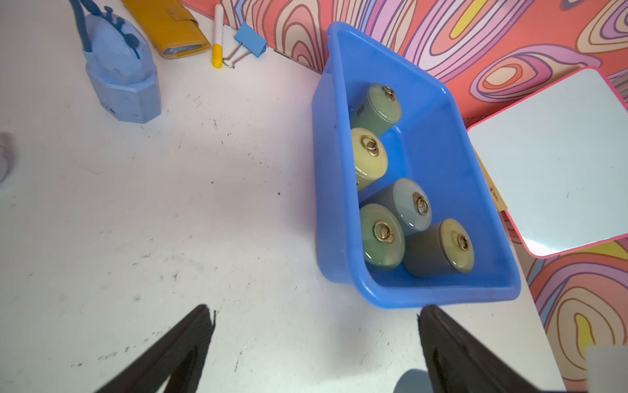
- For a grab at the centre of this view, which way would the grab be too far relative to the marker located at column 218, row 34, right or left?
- right
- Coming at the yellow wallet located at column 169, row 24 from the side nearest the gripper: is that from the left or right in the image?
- right
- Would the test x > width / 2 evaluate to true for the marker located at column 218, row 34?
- no
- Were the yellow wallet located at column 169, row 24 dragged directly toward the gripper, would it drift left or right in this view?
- right
